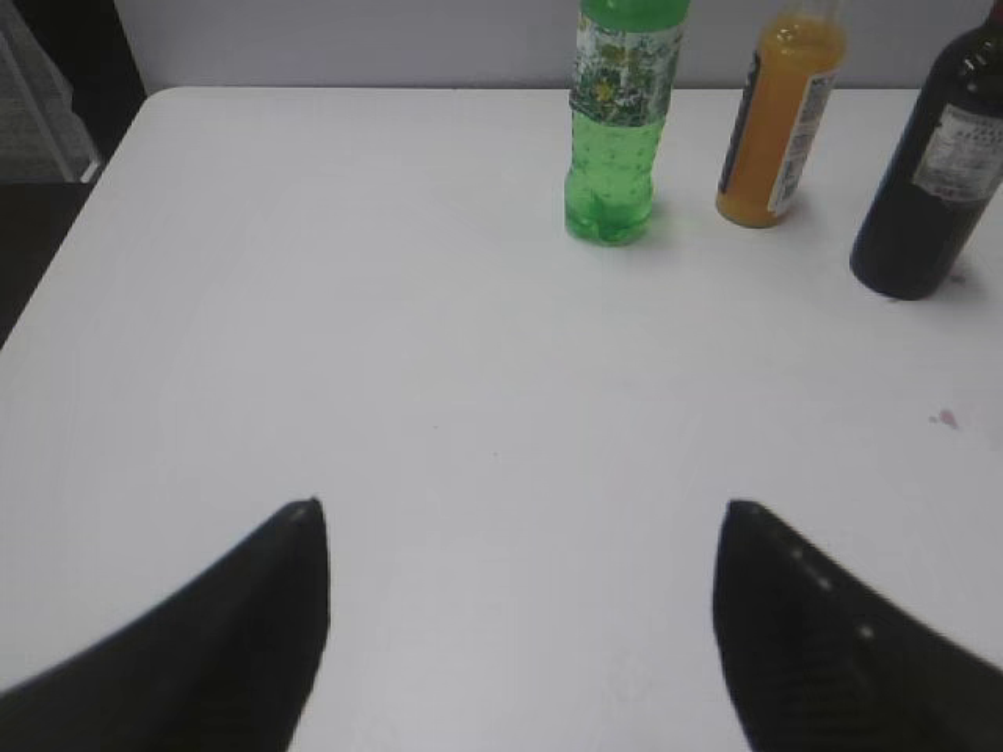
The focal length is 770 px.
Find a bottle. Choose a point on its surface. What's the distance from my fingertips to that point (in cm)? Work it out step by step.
Where the fingertips would meet: at (519, 561), depth ≈ 12.0 cm
Bottle: at (629, 38), depth ≈ 43.1 cm
Ahead = object depth - fingertip depth = 43.1 - 12.0 = 31.1 cm
Right of the fingertips ≈ 6.7 cm
Down from the fingertips ≈ -20.8 cm
Distance = √(ahead² + right² + down²) = √(31.1² + 6.7² + (-20.8)²) = 38.0 cm
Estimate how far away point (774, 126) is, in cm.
48.8
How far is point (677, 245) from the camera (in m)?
0.533
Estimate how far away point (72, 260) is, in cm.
51.9
